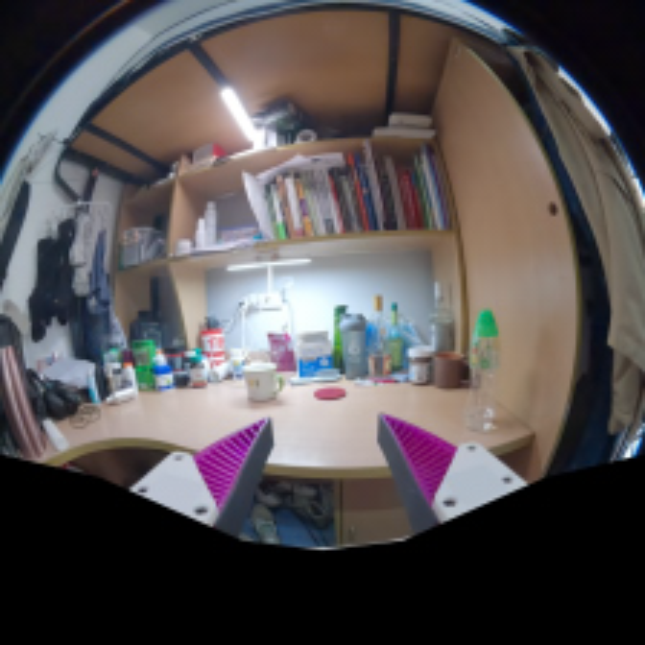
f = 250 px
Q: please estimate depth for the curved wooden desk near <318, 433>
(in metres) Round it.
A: 0.47
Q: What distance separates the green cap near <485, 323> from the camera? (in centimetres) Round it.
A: 38
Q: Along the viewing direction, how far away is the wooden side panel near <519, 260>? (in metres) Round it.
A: 0.38
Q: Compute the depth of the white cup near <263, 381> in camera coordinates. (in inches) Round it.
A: 26
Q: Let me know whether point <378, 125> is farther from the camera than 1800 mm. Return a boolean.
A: False
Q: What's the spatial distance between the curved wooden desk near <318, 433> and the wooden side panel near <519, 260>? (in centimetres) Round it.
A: 55
